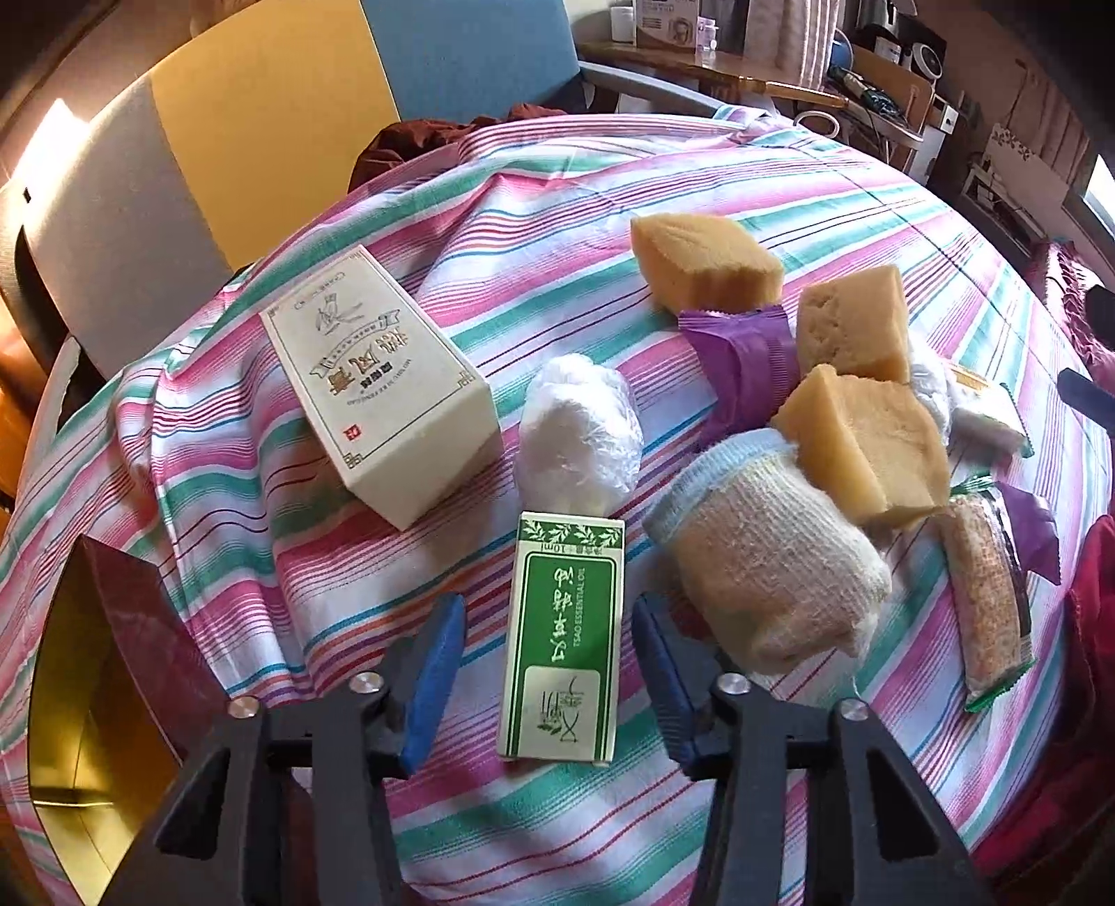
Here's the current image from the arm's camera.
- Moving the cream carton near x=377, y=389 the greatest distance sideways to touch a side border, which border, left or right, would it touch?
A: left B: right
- B: right
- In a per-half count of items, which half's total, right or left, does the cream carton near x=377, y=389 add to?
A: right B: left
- B: left
